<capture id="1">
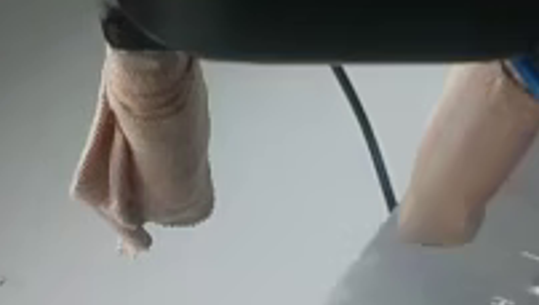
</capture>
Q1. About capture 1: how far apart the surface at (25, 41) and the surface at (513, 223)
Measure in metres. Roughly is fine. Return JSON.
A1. {"value_m": 1.7}

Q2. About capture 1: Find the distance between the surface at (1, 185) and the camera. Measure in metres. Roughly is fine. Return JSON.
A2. {"value_m": 1.5}

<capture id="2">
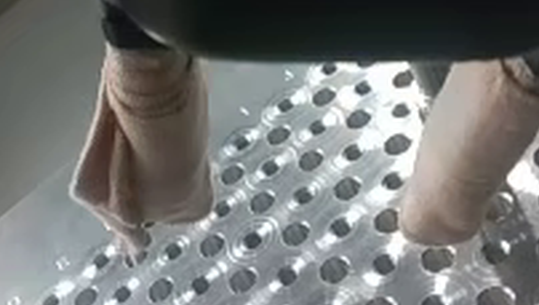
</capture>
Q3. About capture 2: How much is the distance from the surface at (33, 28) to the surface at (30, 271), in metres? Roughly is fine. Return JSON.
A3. {"value_m": 2.0}

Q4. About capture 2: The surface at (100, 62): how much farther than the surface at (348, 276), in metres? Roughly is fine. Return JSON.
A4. {"value_m": 1.6}

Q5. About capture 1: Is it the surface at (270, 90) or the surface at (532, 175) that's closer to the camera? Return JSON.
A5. {"value": "surface at (532, 175)"}

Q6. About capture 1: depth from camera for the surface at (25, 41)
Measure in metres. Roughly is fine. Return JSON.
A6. {"value_m": 1.9}

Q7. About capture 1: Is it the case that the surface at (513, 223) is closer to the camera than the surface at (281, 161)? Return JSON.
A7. {"value": true}

